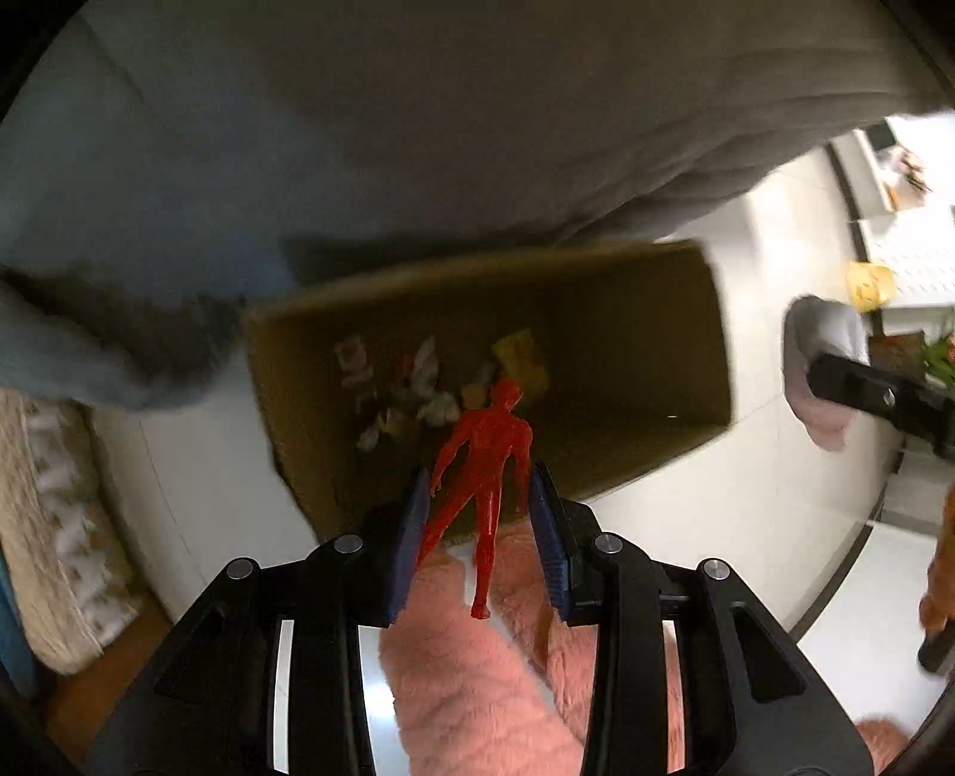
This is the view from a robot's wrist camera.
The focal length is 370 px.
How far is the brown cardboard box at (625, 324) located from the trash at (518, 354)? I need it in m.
0.211 m
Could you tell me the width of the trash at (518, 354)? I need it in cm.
7.1 cm
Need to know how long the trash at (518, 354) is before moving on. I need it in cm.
11.7 cm
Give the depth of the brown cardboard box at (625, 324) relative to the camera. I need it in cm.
43.6 cm
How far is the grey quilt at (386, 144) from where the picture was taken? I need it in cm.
13.0 cm
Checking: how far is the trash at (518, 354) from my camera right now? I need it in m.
0.609 m
